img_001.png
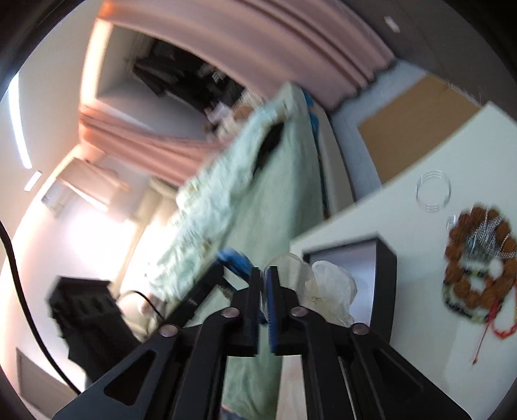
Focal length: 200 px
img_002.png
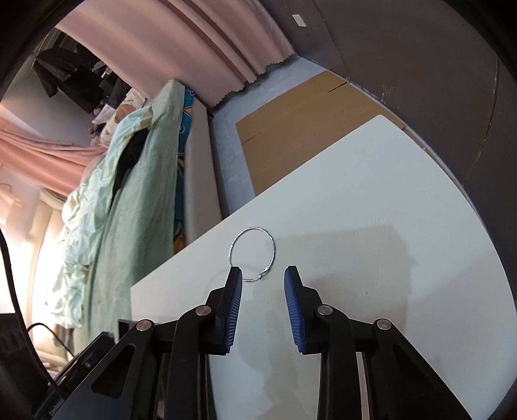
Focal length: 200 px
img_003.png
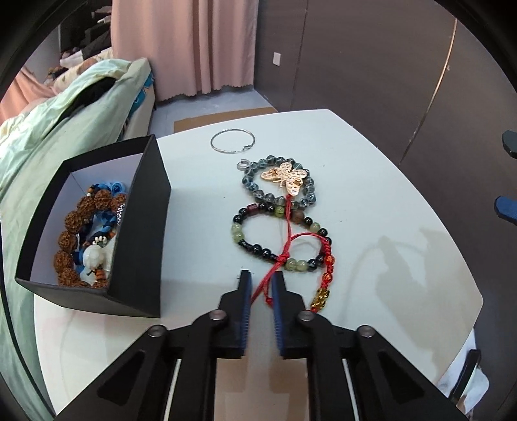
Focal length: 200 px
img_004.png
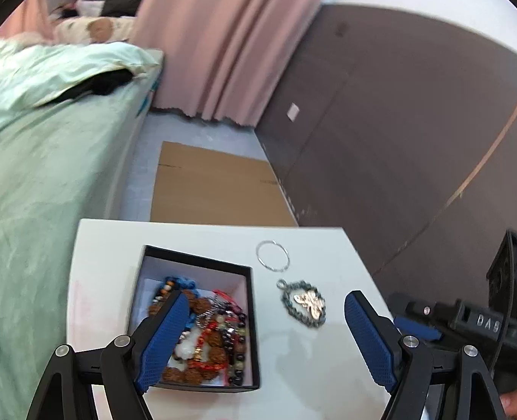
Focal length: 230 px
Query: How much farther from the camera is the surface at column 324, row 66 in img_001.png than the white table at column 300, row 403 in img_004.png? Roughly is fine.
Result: 85 cm
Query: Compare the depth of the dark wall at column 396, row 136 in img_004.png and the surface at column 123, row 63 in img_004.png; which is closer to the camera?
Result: the surface at column 123, row 63 in img_004.png
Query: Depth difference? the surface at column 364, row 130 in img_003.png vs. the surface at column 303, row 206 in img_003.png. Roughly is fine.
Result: ~42 cm
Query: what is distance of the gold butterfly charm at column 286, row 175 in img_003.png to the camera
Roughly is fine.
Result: ~17 cm
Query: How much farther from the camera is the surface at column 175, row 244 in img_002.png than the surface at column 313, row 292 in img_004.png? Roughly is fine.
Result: 19 cm
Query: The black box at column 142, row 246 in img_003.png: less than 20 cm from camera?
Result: yep
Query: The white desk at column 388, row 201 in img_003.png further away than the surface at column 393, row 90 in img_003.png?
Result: nope
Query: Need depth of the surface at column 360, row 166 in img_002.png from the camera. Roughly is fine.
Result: ~15 cm
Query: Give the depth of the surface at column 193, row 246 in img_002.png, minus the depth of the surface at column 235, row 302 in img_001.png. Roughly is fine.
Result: 13 cm
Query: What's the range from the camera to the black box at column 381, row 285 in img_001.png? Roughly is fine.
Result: ~15 cm
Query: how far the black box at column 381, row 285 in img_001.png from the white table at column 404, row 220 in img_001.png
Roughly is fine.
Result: ~10 cm
